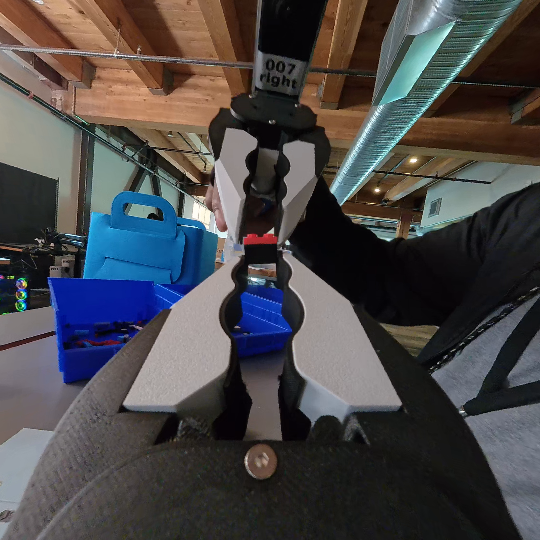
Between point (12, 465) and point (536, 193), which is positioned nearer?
point (12, 465)

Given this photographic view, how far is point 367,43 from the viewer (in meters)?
2.998

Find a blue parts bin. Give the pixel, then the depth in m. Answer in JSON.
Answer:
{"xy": [103, 310], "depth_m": 0.583}

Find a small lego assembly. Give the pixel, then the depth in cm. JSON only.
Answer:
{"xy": [261, 253], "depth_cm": 12.6}

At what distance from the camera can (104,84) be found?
158.08 inches

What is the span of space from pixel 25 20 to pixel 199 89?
1.974 meters

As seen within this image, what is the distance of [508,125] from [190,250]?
4697 millimetres

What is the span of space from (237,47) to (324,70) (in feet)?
3.564

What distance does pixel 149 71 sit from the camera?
11.468ft

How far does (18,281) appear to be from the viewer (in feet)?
8.907

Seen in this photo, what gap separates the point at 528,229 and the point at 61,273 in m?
5.278

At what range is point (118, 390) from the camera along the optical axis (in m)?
0.064

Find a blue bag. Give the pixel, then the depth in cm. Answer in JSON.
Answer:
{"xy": [147, 246], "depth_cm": 69.6}

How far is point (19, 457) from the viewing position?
214 mm

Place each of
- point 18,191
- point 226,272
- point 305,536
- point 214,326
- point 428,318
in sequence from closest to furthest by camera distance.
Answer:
point 305,536, point 214,326, point 226,272, point 428,318, point 18,191

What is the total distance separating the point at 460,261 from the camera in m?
0.363

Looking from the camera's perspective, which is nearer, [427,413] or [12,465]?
[427,413]

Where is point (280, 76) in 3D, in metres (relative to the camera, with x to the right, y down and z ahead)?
(0.007, -0.156, 0.223)

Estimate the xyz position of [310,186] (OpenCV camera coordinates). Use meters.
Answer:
(0.027, -0.056, 0.184)

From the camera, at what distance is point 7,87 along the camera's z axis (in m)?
3.463
